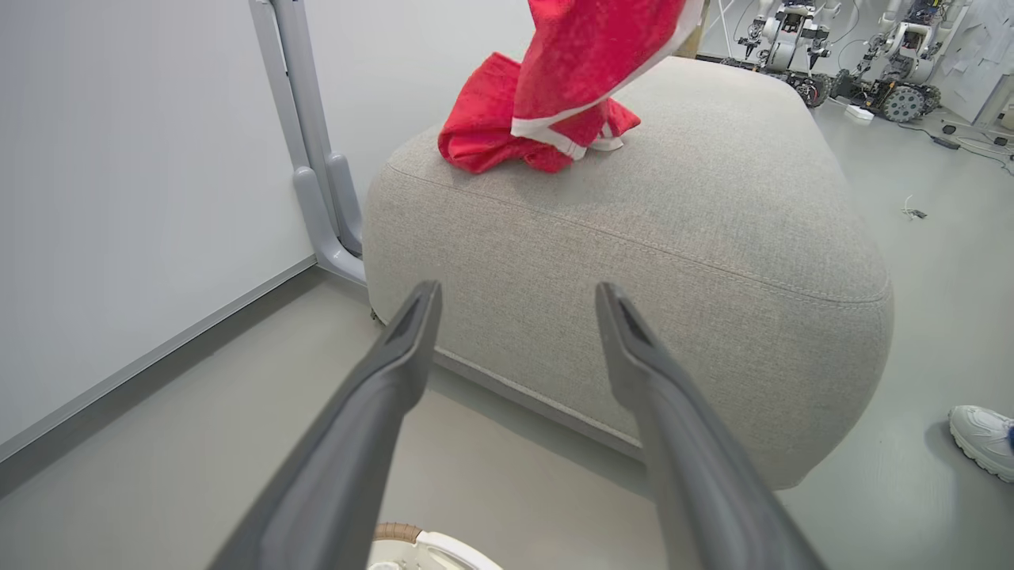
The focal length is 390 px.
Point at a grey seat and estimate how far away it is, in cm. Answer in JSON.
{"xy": [673, 238], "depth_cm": 32.9}
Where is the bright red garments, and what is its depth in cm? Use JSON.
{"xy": [547, 104], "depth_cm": 29.9}
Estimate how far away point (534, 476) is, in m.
0.484
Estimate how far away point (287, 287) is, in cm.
72.6
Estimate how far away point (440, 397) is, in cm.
56.7
